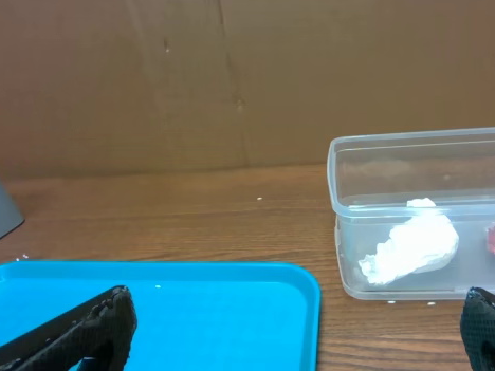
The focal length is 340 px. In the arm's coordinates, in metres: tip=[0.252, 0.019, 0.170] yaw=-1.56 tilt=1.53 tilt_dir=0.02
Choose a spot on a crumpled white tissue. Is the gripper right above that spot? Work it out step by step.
Crumpled white tissue: at (410, 247)
Going straight down, the gripper lands: below the picture
Error right in the picture ≈ 0.088 m
Error up in the picture ≈ 0.174 m
Picture right, in the arm's axes = (cos(yaw), sin(yaw)) = (cos(-1.56), sin(-1.56)) = (0.011, -1.000)
Picture up, in the arm's axes = (-sin(yaw), cos(yaw)) = (1.000, 0.011)
Move = error right × picture right + error up × picture up = 0.088 × (0.011, -1.000) + 0.174 × (1.000, 0.011) = (0.175, -0.086) m
Target = tip + move = (0.252, 0.019) + (0.175, -0.086) = (0.427, -0.067) m
Distance to move = √(0.175² + (-0.086)²) = 0.195 m
Lined up (within 0.02 m)? 0.195 ≥ 0.02, so no
